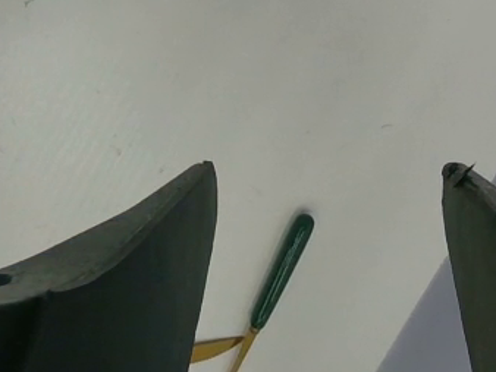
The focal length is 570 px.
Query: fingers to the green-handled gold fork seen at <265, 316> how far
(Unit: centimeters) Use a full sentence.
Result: The separation between the fingertips and the green-handled gold fork seen at <265, 316> measures 25.4 cm.
